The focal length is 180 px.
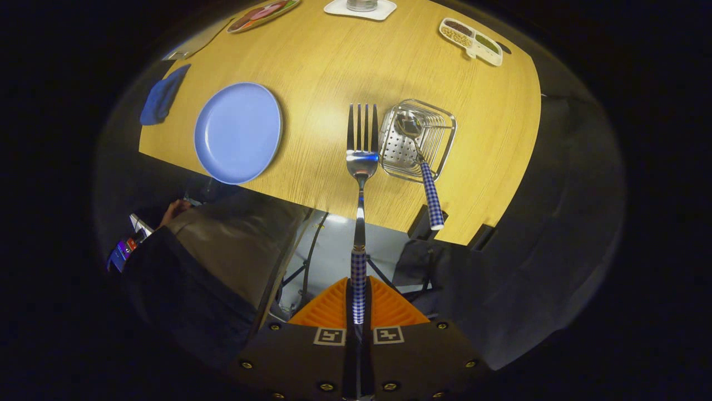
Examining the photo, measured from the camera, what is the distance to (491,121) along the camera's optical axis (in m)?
0.236

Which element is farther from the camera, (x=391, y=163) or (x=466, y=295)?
(x=466, y=295)

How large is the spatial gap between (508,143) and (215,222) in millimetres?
656

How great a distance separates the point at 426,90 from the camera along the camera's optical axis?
0.719 ft

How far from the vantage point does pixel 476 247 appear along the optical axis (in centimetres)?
37.2

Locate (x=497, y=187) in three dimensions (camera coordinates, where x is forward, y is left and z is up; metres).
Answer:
(0.304, -0.290, 0.049)

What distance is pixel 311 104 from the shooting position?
0.234m

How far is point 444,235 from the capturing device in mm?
365

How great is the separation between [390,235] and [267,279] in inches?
40.37

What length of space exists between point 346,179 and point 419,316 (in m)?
0.259

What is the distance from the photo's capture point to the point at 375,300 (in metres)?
0.099

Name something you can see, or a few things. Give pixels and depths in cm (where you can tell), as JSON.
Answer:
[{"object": "wooden table", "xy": [311, 61]}, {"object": "wire cutlery holder", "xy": [400, 152]}, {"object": "white coaster", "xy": [361, 10]}, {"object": "fork", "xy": [361, 161]}, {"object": "blue plate", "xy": [238, 132], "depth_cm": 24.3}, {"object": "divided snack tray", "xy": [471, 40]}]

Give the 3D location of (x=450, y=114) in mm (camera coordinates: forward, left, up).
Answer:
(238, -150, 178)

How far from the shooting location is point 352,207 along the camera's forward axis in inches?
12.91

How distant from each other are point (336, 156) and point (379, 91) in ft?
0.464

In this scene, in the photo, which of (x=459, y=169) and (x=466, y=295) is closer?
(x=459, y=169)

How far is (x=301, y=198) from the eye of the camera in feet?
1.042

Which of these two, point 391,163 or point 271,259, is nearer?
point 391,163
